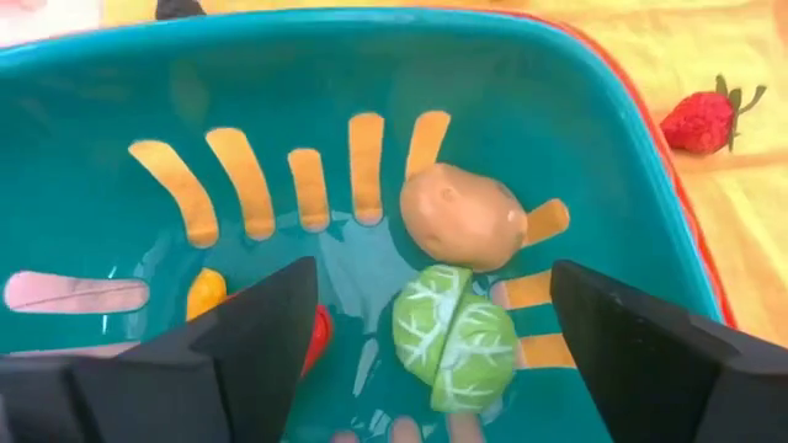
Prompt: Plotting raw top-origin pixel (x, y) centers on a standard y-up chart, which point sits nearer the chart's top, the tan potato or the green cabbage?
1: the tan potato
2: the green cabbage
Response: 2

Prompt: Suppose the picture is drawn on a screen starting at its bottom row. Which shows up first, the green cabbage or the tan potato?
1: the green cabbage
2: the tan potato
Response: 1

